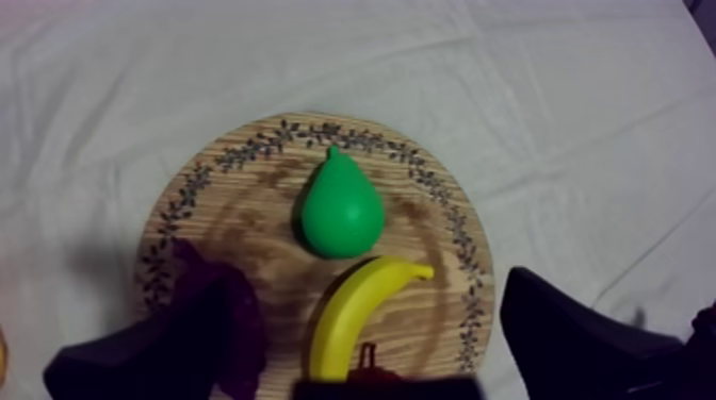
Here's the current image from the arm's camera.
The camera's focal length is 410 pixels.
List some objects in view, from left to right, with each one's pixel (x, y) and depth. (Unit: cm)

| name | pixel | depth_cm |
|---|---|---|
| round wooden board | [234, 199] | 34.6 |
| yellow toy banana | [343, 317] | 31.4 |
| green toy pear | [343, 214] | 31.3 |

